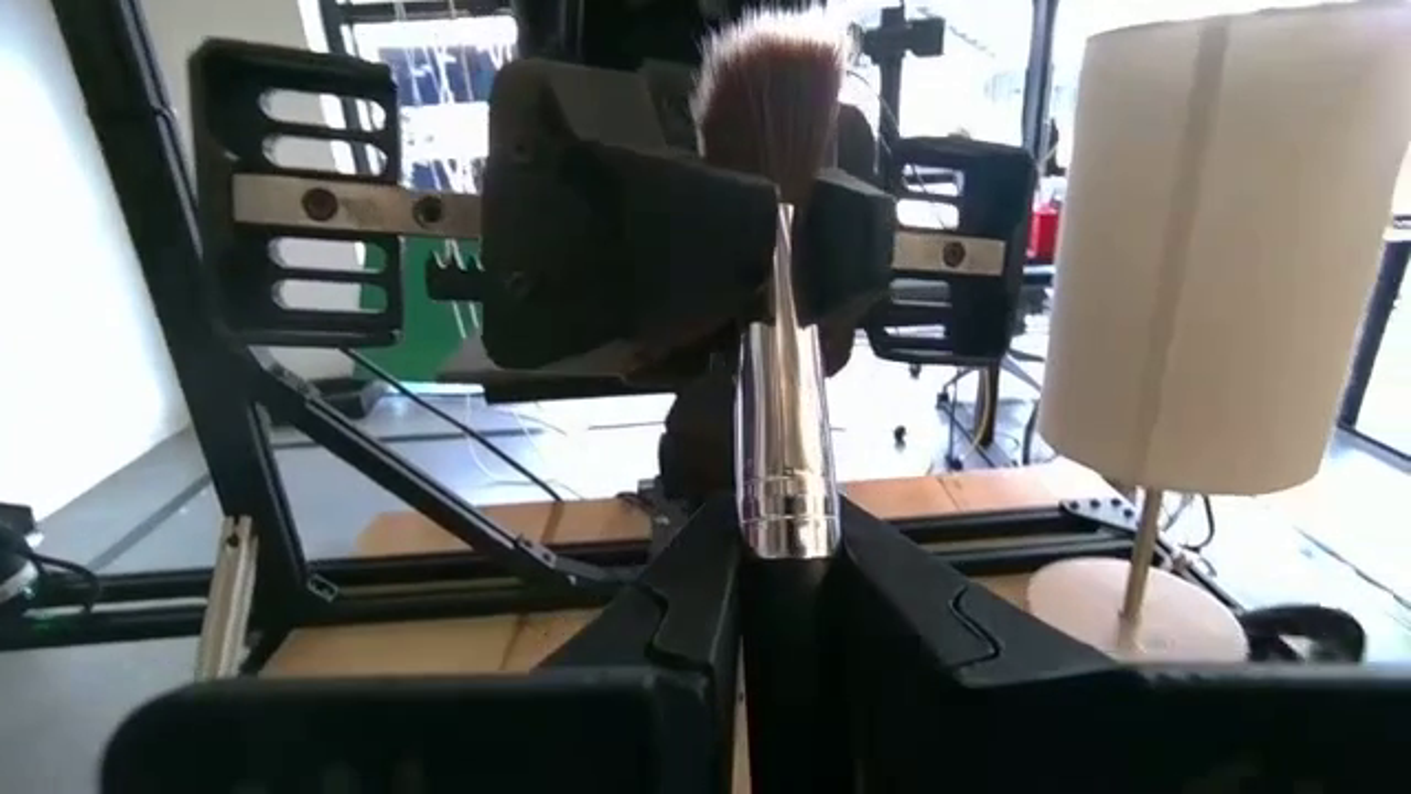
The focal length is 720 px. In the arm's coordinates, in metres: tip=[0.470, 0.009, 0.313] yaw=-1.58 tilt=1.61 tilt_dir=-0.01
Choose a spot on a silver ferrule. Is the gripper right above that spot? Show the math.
Silver ferrule: pixel (788, 451)
Going straight down, the gripper lands at: (788, 521)
Error right in the picture ≈ -0.001 m
Error up in the picture ≈ -0.014 m, after correcting for the viewing angle (in raw pixels, the point is above the landing spot)
Picture right, in the arm's axes = (cos(yaw), sin(yaw)) = (cos(-1.58), sin(-1.58)) = (-0.009, -1.000)
Picture up, in the arm's axes = (-sin(yaw), cos(yaw)) = (1.000, -0.009)
Move = error right * picture right + error up * picture up = -0.001 * (-0.009, -1.000) + (-0.014) * (1.000, -0.009) = (-0.014, 0.001) m
New position = tip + move = (0.470, 0.009) + (-0.014, 0.001) = (0.456, 0.010) m
Length of the move = sqrt((-0.014)^2 + 0.001^2) = 0.014 m
Lined up (within 0.02 m)? 0.014 < 0.02, so yes
